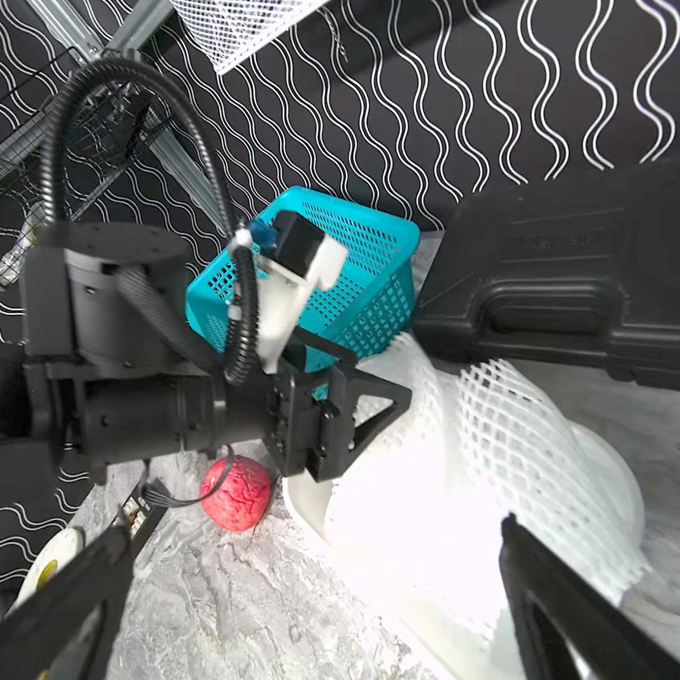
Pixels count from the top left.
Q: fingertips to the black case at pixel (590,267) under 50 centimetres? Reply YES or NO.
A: YES.
